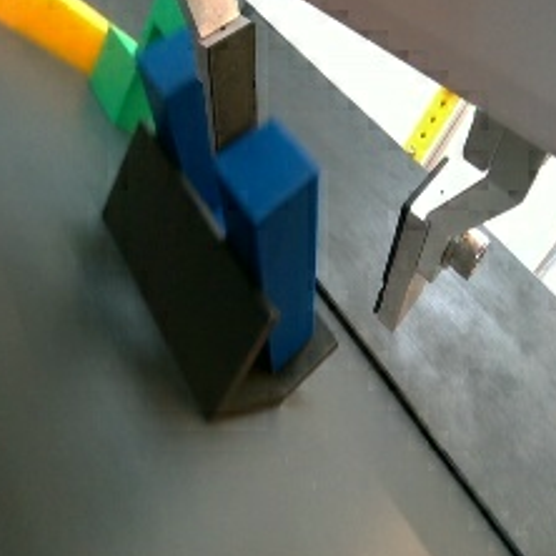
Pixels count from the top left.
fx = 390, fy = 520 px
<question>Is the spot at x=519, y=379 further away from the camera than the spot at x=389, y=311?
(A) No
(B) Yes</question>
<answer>B</answer>
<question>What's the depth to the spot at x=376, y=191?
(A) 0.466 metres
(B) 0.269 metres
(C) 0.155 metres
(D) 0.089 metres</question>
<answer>A</answer>
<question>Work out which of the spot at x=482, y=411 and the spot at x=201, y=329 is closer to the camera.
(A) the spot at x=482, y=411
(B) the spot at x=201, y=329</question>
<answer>B</answer>
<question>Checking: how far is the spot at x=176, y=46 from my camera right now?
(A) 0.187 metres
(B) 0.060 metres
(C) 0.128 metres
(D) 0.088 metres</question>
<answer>A</answer>
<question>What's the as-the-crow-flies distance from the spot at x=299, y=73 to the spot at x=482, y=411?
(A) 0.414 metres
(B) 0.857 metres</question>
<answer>A</answer>
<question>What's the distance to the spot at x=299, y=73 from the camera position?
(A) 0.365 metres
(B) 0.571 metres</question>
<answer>B</answer>
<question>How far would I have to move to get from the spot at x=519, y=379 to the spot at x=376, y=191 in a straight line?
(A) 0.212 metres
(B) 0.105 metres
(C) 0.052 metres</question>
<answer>A</answer>
